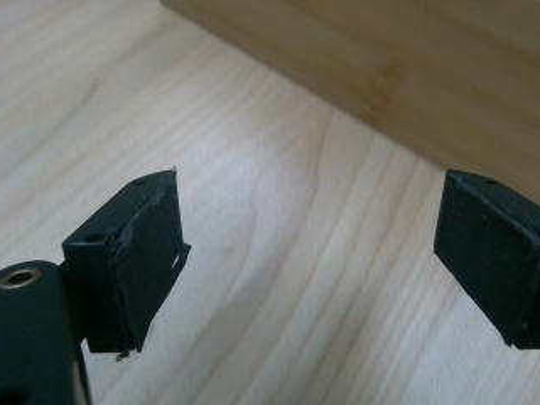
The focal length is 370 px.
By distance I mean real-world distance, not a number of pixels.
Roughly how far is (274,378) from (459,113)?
0.363 ft

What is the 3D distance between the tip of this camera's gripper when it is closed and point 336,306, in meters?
0.04

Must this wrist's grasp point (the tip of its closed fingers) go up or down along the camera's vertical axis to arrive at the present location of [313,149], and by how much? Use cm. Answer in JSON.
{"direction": "up", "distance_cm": 2.5}

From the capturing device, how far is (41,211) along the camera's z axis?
0.466ft

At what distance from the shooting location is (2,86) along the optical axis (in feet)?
0.57

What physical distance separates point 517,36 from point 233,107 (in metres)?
0.11

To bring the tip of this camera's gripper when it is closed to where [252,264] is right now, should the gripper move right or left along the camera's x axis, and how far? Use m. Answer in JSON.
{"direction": "left", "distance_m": 0.021}

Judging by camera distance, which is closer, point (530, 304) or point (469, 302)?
point (530, 304)

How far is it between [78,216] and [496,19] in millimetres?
154

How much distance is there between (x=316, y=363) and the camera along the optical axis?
0.12 meters

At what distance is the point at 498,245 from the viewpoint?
77mm

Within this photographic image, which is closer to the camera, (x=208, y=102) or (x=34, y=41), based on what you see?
(x=208, y=102)

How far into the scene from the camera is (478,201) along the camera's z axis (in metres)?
0.08

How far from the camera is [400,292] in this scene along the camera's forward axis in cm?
12.7

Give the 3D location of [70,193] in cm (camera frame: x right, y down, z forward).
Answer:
(-7.8, -0.4, 14.6)

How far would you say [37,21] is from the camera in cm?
20.0

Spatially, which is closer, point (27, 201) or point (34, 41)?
point (27, 201)

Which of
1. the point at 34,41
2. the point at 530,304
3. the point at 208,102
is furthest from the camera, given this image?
the point at 34,41

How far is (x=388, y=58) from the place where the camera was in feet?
0.44

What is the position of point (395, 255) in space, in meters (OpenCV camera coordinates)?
(0.047, 0.020, 0.134)

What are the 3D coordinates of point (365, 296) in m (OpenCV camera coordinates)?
(0.033, 0.033, 0.126)

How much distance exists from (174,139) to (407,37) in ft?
0.33

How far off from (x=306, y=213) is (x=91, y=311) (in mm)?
87

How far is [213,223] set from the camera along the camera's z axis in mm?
140

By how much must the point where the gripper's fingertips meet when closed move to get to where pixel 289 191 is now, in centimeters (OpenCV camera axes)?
(-0.7, -0.6, 3.6)

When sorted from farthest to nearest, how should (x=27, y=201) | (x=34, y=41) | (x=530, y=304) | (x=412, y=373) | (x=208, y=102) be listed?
(x=34, y=41), (x=208, y=102), (x=27, y=201), (x=412, y=373), (x=530, y=304)

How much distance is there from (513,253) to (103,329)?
84 mm
